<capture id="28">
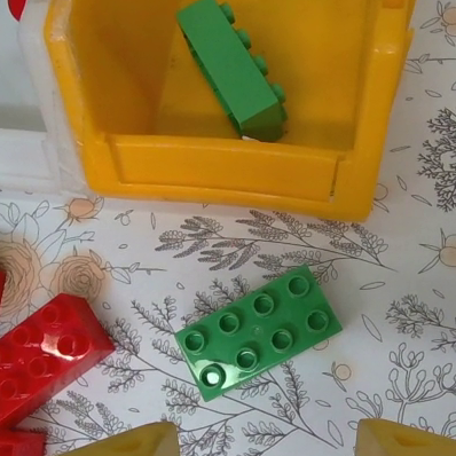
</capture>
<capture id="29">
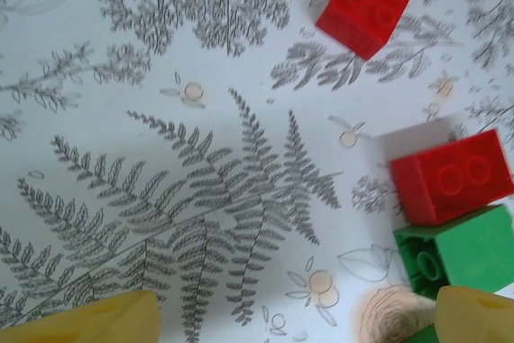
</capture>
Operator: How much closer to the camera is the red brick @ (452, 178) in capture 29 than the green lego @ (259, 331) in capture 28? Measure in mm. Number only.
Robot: 29
